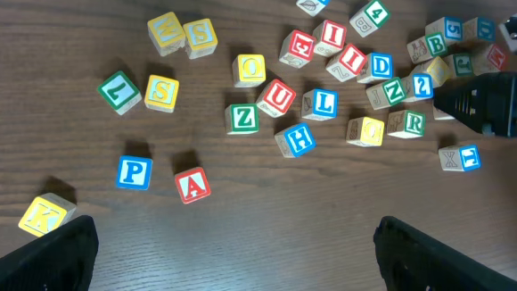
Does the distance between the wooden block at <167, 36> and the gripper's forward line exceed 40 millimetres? Yep
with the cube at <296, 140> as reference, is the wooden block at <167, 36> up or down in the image Up
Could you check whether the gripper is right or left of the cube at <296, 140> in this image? Left
